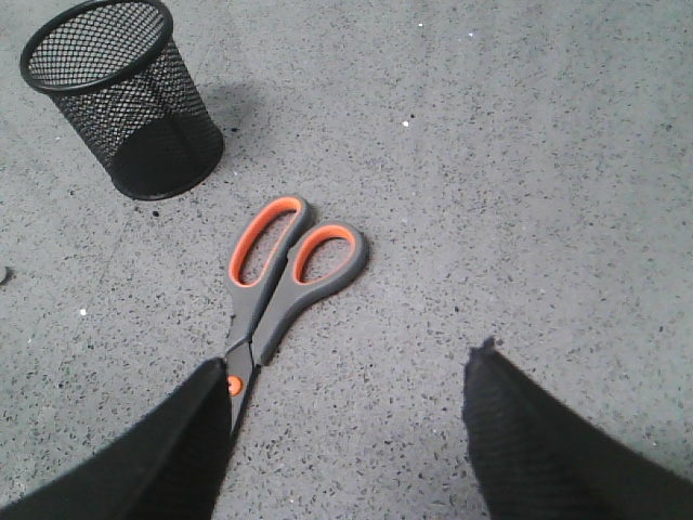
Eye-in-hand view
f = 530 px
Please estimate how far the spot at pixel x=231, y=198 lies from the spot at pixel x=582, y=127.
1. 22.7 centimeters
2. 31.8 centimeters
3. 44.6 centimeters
1
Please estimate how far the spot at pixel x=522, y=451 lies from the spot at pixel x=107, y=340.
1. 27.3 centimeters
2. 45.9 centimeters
1
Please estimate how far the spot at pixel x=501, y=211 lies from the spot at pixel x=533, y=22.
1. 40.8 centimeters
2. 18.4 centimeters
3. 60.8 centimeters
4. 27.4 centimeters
2
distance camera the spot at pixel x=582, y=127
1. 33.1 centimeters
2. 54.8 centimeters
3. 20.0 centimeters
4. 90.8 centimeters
1
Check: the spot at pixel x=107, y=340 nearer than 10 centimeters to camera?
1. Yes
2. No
2
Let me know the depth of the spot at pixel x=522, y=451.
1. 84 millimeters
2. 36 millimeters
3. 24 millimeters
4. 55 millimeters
1
